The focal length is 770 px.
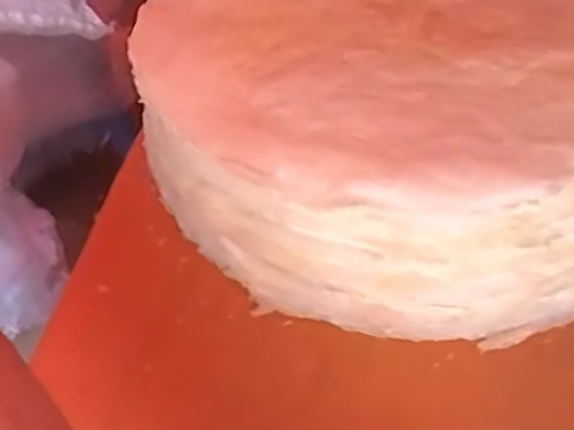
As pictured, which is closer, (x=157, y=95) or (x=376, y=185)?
(x=376, y=185)

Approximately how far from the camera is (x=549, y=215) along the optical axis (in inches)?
15.78

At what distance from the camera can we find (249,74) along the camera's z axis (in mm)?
468

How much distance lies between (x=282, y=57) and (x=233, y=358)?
18.5 cm

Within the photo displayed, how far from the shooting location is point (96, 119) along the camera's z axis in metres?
1.535

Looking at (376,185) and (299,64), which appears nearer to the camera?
(376,185)

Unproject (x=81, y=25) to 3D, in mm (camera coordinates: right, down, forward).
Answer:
(-350, -321, 1338)

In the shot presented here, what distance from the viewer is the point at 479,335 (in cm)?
45.9

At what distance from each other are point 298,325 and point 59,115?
116.5 cm

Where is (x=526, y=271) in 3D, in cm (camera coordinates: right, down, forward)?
(13.4, 3.2, 43.2)

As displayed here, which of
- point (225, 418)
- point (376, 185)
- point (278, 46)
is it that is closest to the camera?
point (376, 185)

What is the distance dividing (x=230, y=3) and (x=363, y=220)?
0.196 meters

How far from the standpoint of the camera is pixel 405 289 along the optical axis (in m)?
0.439

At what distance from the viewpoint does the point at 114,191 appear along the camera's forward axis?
1.820ft

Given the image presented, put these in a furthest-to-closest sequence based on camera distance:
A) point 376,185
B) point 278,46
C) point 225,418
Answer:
point 278,46 > point 225,418 > point 376,185

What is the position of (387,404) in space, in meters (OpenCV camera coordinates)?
(0.057, 0.109, 0.437)

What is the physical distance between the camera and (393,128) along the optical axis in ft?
1.394

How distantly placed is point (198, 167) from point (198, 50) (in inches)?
3.32

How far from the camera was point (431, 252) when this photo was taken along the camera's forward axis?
1.370 feet

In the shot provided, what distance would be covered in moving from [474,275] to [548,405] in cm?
8.7

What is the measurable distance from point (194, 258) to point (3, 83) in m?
0.734

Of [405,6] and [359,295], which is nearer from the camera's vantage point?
[359,295]

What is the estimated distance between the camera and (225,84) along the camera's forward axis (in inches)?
18.46
